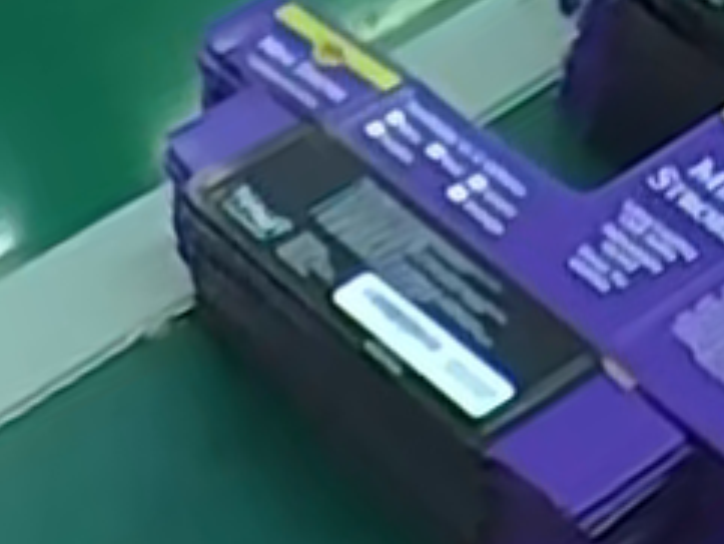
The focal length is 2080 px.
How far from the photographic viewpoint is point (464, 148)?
53.9 centimetres

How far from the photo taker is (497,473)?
470 millimetres

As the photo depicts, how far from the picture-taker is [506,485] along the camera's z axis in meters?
0.47

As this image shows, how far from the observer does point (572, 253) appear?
0.52 m

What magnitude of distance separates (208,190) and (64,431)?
71mm

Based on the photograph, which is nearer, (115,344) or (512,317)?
(512,317)

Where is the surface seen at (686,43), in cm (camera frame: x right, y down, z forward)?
(8.9, -6.3, 57.8)

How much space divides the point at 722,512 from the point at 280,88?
0.542 ft

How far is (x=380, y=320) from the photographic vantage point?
0.50m

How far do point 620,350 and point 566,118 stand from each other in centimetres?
15.3

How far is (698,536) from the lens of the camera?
19.18 inches

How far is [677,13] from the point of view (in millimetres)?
579

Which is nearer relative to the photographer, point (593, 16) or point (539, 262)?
point (539, 262)

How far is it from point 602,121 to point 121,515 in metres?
0.20

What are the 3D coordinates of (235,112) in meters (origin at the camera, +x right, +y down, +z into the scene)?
(-0.033, -0.042, 0.549)

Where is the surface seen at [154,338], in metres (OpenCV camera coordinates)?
(-0.055, 0.018, 0.550)

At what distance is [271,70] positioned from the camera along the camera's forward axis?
0.56 metres

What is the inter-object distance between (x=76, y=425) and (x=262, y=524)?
5.5 cm

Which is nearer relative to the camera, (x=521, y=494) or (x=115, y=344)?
(x=521, y=494)

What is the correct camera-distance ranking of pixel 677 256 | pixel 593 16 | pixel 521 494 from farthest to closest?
1. pixel 593 16
2. pixel 677 256
3. pixel 521 494

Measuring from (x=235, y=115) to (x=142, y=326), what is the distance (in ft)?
0.20

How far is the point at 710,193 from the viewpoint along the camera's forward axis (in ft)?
1.73

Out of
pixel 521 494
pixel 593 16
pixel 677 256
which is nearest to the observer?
pixel 521 494
